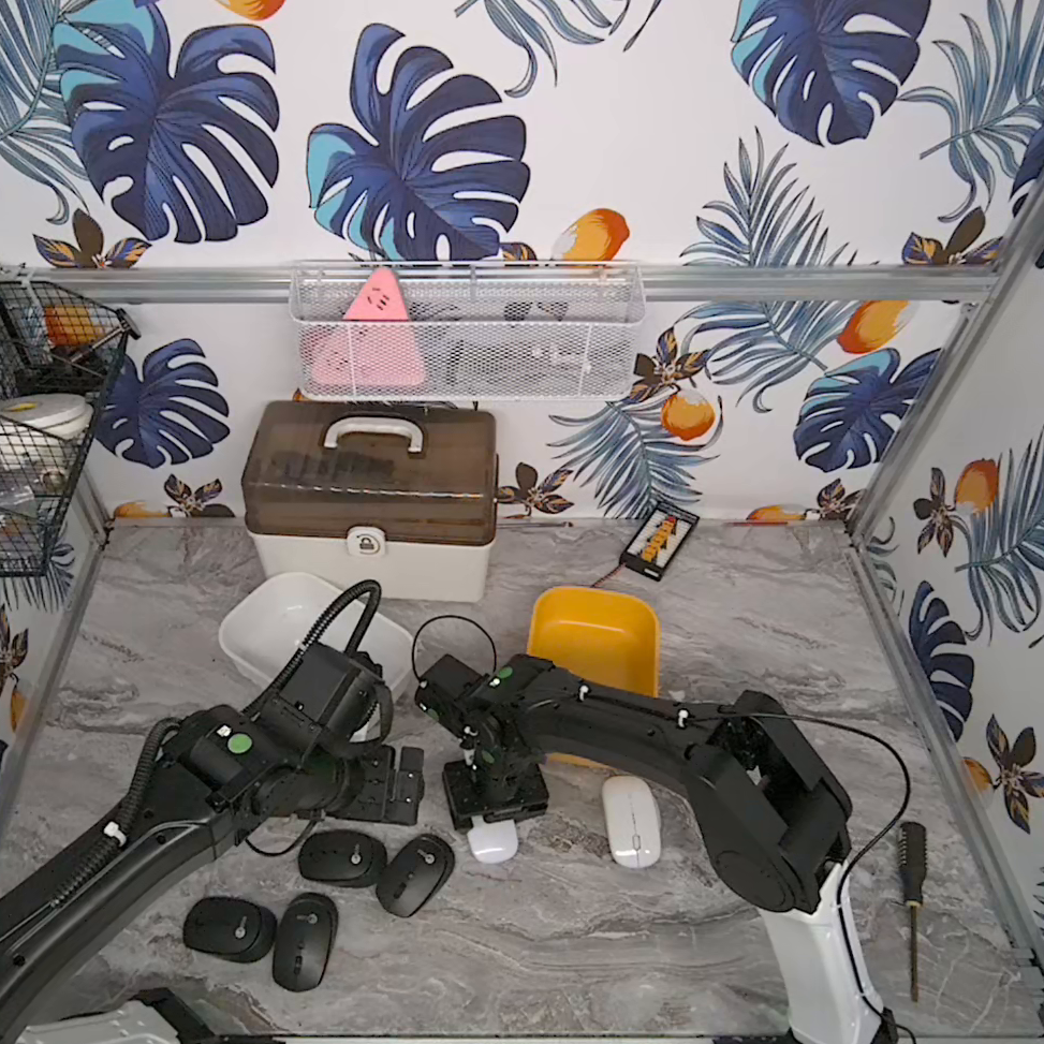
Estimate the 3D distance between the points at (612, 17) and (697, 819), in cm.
73.4
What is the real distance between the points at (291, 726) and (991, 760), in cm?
88.7
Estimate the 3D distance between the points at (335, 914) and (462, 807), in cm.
18.2
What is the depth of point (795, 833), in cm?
54.6
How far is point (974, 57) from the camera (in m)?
0.785
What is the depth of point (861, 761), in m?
0.980
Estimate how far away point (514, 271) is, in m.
0.948
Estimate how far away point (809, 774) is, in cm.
55.9
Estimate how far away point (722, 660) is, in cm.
108.6
